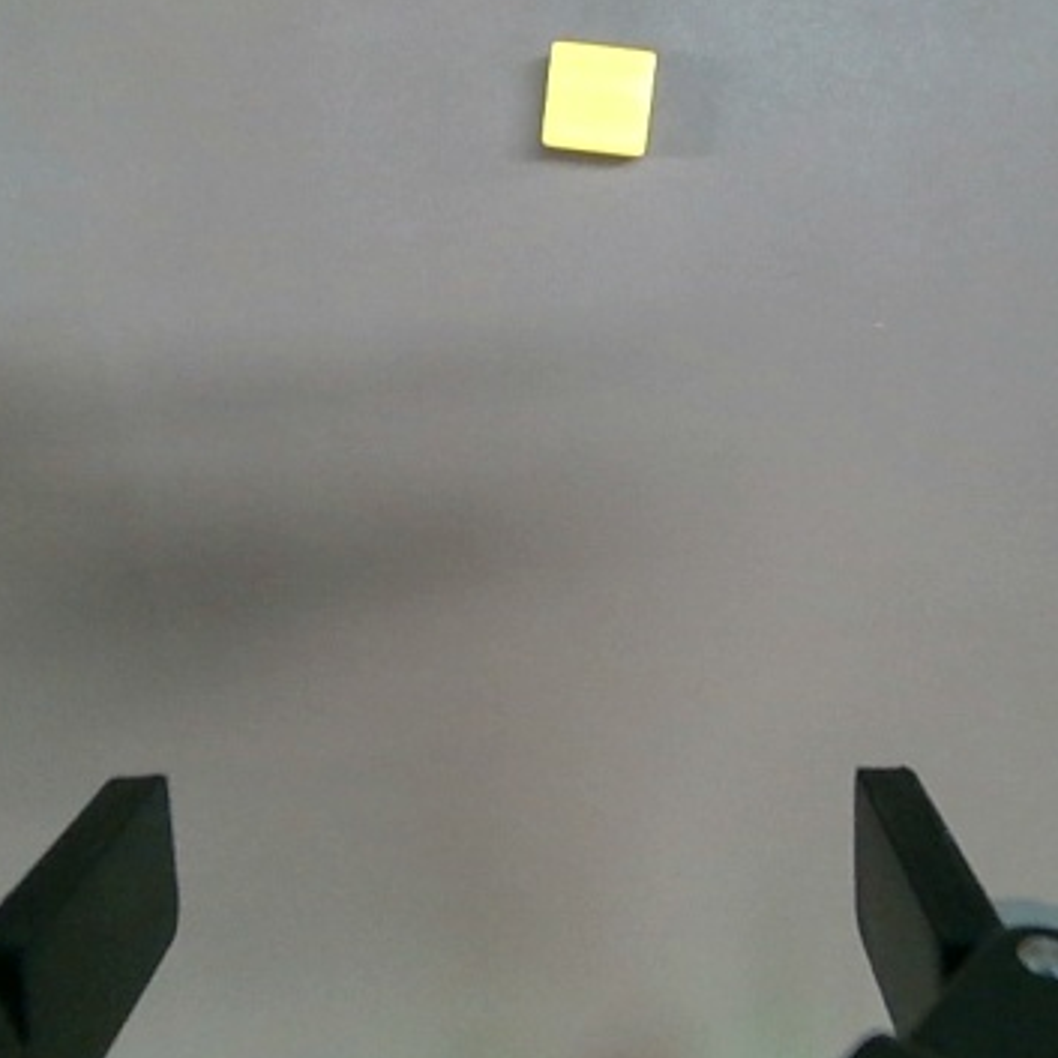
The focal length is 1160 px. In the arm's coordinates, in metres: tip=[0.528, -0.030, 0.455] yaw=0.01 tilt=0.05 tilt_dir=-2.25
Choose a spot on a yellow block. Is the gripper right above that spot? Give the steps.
Yellow block: pixel (594, 88)
Where the gripper would land: (588, 352)
Gap right in the picture ≈ 0.005 m
Gap up in the picture ≈ 0.132 m
Picture right, in the arm's axes = (cos(yaw), sin(yaw)) = (cos(0.01), sin(0.01)) = (1.000, 0.010)
Picture up, in the arm's axes = (-sin(yaw), cos(yaw)) = (-0.010, 1.000)
Move = gap right × picture right + gap up × picture up = 0.005 × (1.000, 0.010) + 0.132 × (-0.010, 1.000) = (0.004, 0.132) m
New position = tip + move = (0.528, -0.030) + (0.004, 0.132) = (0.532, 0.102) m
Length of the move = √(0.004² + 0.132²) = 0.132 m
Lined up (within 0.02 m)? 0.132 ≥ 0.02, so no
